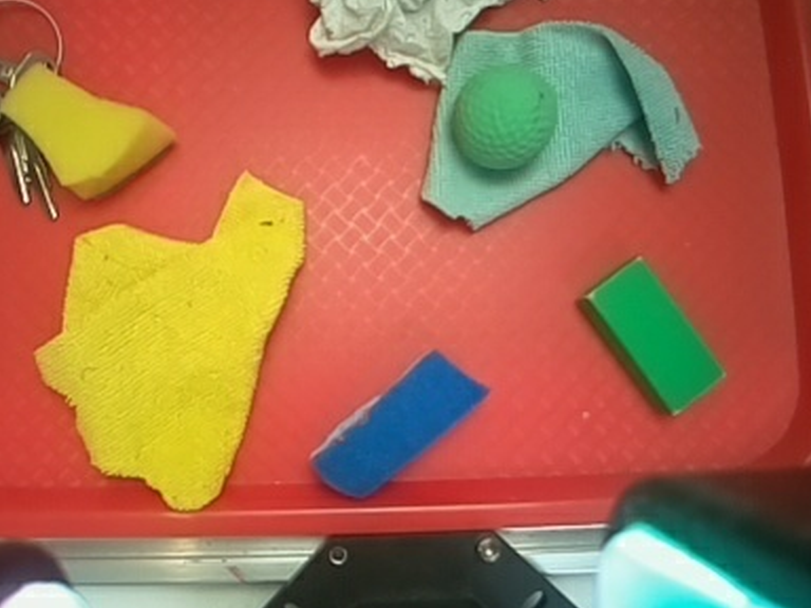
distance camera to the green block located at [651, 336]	11.1 in
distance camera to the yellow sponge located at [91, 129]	10.7 in
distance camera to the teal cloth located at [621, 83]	11.2 in
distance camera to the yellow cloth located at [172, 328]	11.2 in
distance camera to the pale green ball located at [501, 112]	10.2 in
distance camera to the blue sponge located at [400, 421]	11.0 in
